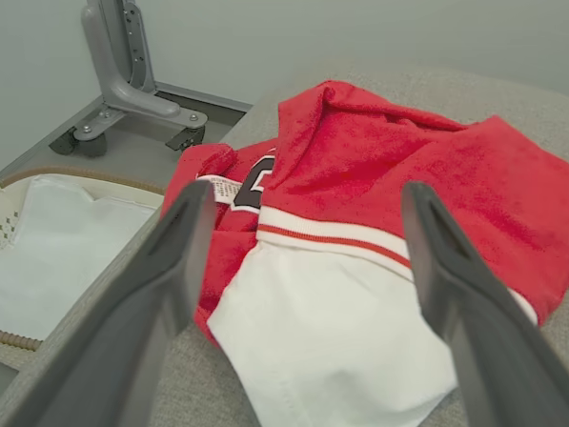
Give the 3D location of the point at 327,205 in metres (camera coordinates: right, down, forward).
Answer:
(0.023, -0.005, 0.244)

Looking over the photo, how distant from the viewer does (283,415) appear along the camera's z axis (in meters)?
0.19

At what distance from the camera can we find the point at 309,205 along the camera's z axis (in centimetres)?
24.4

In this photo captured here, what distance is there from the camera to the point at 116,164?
3.020 feet

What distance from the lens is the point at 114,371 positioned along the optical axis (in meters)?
0.07

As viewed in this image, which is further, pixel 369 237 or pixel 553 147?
pixel 553 147

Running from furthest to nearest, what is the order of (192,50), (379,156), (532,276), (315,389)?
(192,50) > (379,156) > (532,276) > (315,389)

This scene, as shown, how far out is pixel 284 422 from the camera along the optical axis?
0.620ft

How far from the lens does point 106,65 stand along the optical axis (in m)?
0.88

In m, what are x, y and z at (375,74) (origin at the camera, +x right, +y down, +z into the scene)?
(0.089, -0.135, 0.436)

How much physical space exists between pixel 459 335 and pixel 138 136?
98.0 cm

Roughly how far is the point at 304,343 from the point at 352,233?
6.0 centimetres

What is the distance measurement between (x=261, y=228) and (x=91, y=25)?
2.477 feet

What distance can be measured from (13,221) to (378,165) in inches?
23.08

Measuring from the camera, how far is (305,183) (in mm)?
253

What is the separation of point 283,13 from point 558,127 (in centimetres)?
53.0

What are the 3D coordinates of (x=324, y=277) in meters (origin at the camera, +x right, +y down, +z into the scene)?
(0.019, 0.030, 0.220)

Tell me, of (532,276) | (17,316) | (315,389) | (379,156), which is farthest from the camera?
(17,316)

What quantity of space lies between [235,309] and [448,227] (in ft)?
0.44

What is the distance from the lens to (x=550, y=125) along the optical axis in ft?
1.18

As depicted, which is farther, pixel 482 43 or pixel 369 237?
pixel 482 43

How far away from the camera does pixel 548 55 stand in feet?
2.08
